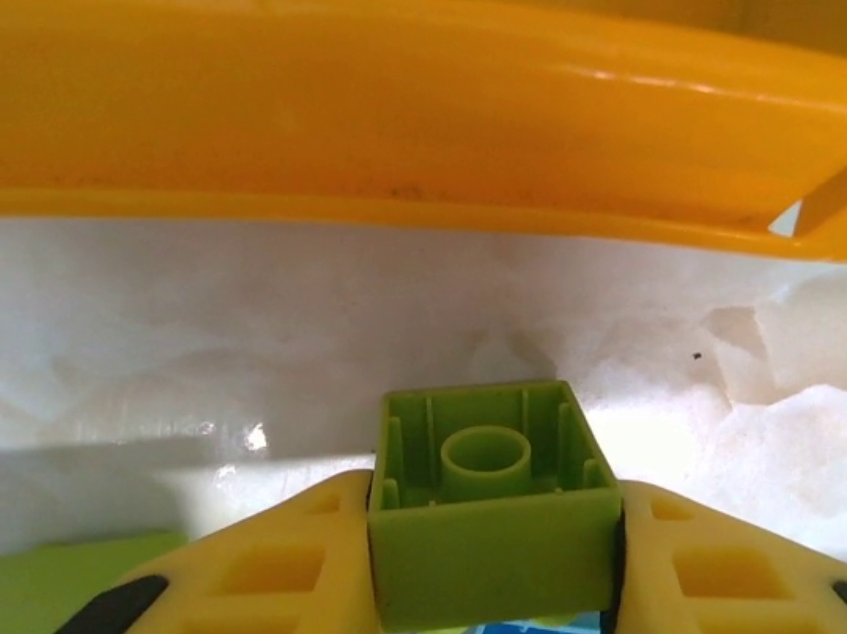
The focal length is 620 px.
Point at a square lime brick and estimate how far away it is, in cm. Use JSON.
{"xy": [495, 510], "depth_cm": 7.4}
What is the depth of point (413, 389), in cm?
10.3
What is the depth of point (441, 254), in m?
0.097
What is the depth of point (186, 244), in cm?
9.0
